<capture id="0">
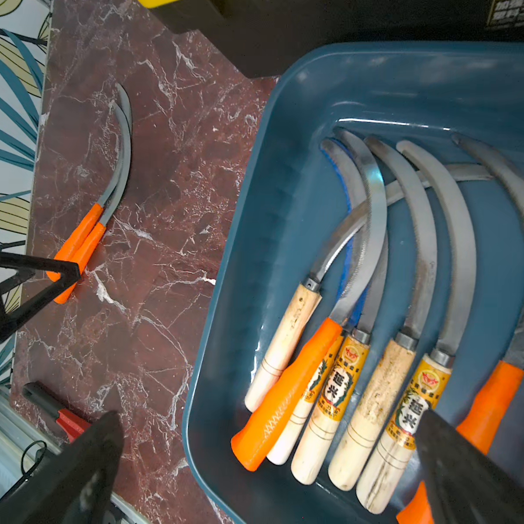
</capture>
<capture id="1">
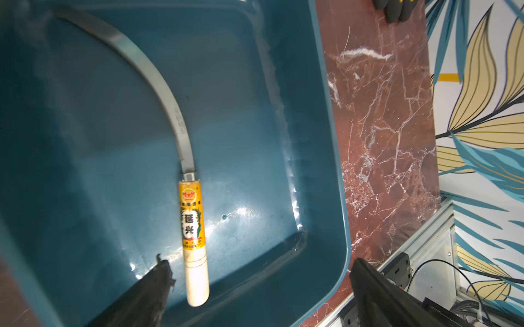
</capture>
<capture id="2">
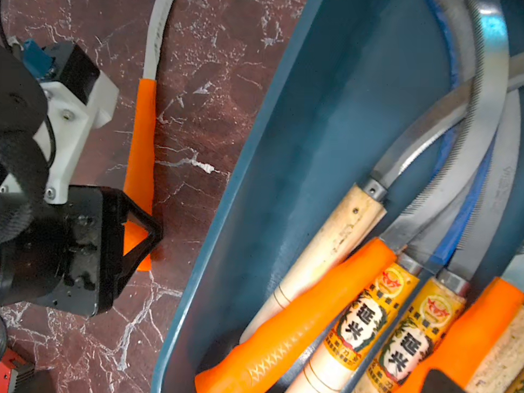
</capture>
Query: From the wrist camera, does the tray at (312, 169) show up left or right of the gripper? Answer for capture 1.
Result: right
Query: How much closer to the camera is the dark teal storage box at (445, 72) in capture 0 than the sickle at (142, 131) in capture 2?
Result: 0.105 m
